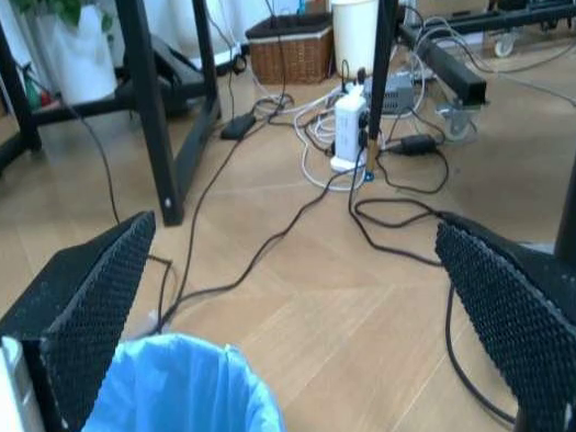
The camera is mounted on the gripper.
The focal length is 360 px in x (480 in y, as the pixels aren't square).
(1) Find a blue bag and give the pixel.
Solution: (177, 401)
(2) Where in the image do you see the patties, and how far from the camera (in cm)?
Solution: I can't spot any patties.
